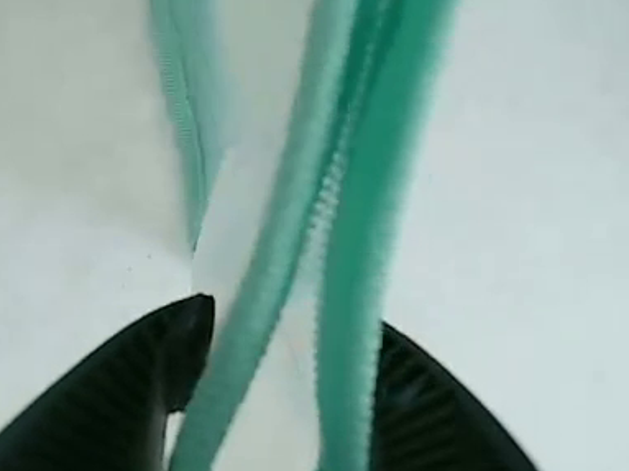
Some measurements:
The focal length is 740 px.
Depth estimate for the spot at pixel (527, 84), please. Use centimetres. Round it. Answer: Roughly 29 cm
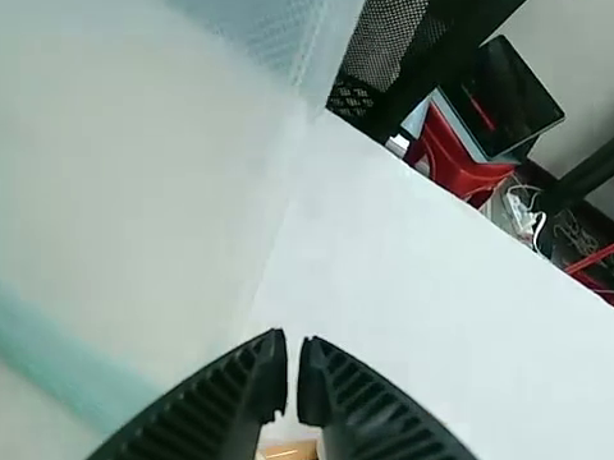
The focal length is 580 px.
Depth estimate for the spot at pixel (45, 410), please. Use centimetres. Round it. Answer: Roughly 24 cm
